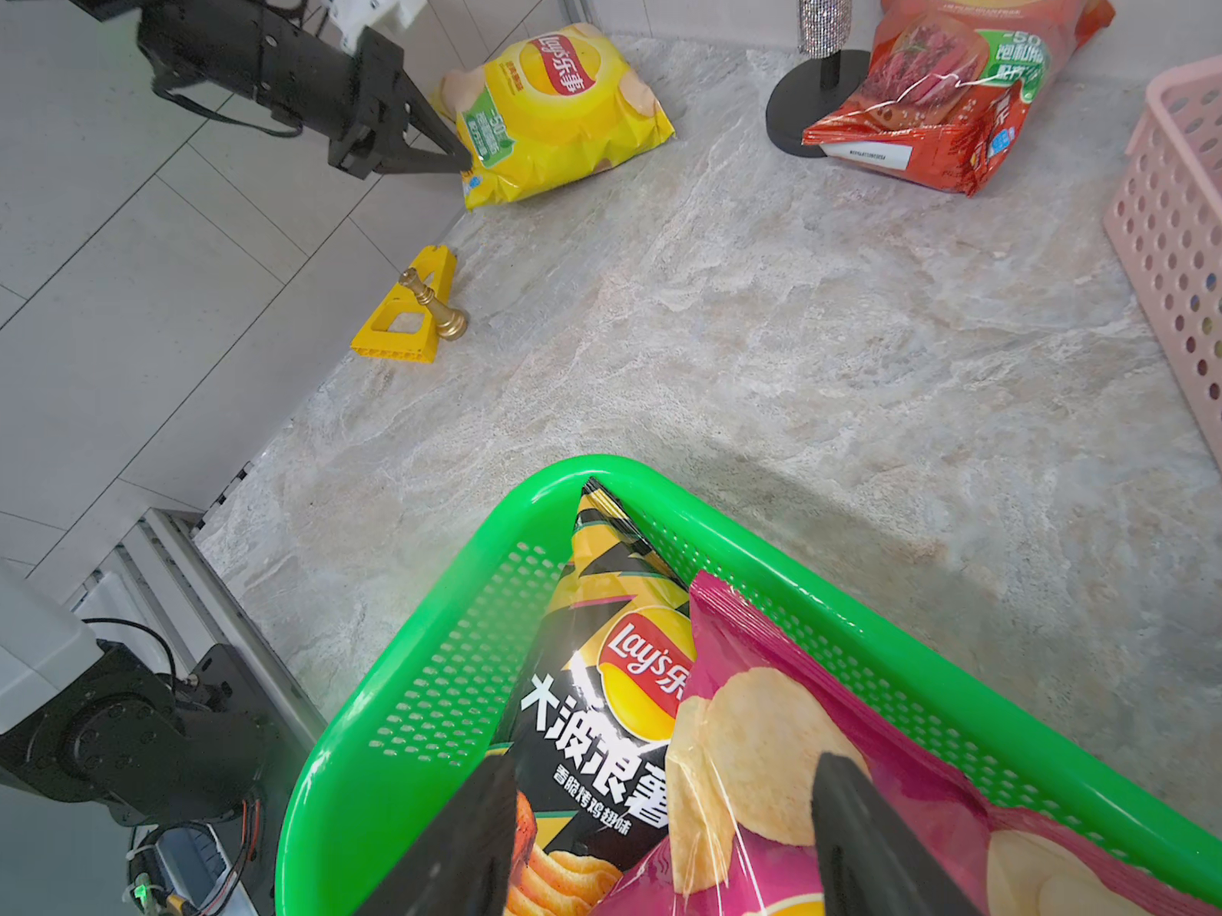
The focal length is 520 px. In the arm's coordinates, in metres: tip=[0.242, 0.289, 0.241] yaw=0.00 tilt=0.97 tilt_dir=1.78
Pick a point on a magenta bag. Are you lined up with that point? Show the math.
Magenta bag: at (755, 732)
Going straight down, the gripper lands at: (744, 773)
Error right in the picture: about 0.004 m
Error up in the picture: about 0.012 m
Picture right, in the arm's axes = (cos(yaw), sin(yaw)) = (cos(0.00), sin(0.00)) = (1.000, 0.000)
Picture up, in the arm's axes = (-sin(yaw), cos(yaw)) = (0.000, 1.000)
Move = error right * picture right + error up * picture up = 0.004 * (1.000, 0.000) + 0.012 * (0.000, 1.000) = (0.004, 0.012) m
New position = tip + move = (0.242, 0.289) + (0.004, 0.012) = (0.246, 0.301) m
Length of the move = sqrt(0.004^2 + 0.012^2) = 0.013 m
Lined up (within 0.02 m)? 0.013 < 0.02, so yes
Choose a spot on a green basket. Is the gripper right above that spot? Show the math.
Green basket: at (406, 738)
Going straight down, the gripper lands at: (744, 773)
Error right in the picture: about -0.201 m
Error up in the picture: about 0.014 m
Picture right, in the arm's axes = (cos(yaw), sin(yaw)) = (cos(0.00), sin(0.00)) = (1.000, 0.000)
Picture up, in the arm's axes = (-sin(yaw), cos(yaw)) = (0.000, 1.000)
Move = error right * picture right + error up * picture up = -0.201 * (1.000, 0.000) + 0.014 * (0.000, 1.000) = (-0.201, 0.014) m
New position = tip + move = (0.242, 0.289) + (-0.201, 0.014) = (0.041, 0.303) m
Length of the move = sqrt((-0.201)^2 + 0.014^2) = 0.201 m
Lined up (within 0.02 m)? 0.201 >= 0.02, so no
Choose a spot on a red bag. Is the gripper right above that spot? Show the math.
Red bag: at (970, 54)
Going straight down, the gripper lands at: (744, 773)
Error right in the picture: about 0.166 m
Error up in the picture: about 0.388 m
Picture right, in the arm's axes = (cos(yaw), sin(yaw)) = (cos(0.00), sin(0.00)) = (1.000, 0.000)
Picture up, in the arm's axes = (-sin(yaw), cos(yaw)) = (0.000, 1.000)
Move = error right * picture right + error up * picture up = 0.166 * (1.000, 0.000) + 0.388 * (0.000, 1.000) = (0.166, 0.388) m
New position = tip + move = (0.242, 0.289) + (0.166, 0.388) = (0.408, 0.677) m
Length of the move = sqrt(0.166^2 + 0.388^2) = 0.422 m
Lined up (within 0.02 m)? 0.422 >= 0.02, so no
